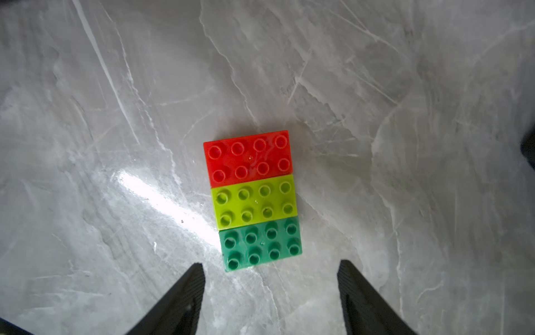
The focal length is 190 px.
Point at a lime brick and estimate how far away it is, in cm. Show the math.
Pixel: (251, 203)
Edge pixels: (214, 209), (295, 195)
Apparent size = sqrt((295 - 214)^2 + (209 - 195)^2) = 82 px
Physical size ≈ 6.3 cm
Distance from the camera = focal length * physical size / apparent size = 190 * 6.3 / 82 = 14.6 cm
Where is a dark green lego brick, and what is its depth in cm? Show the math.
Pixel: (264, 242)
Edge pixels: (222, 251), (300, 236)
Apparent size = sqrt((300 - 222)^2 + (251 - 236)^2) = 79 px
Physical size ≈ 6.3 cm
Distance from the camera = focal length * physical size / apparent size = 190 * 6.3 / 79 = 15.2 cm
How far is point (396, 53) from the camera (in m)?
0.182
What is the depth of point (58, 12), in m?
0.149
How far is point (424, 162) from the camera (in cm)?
19.9
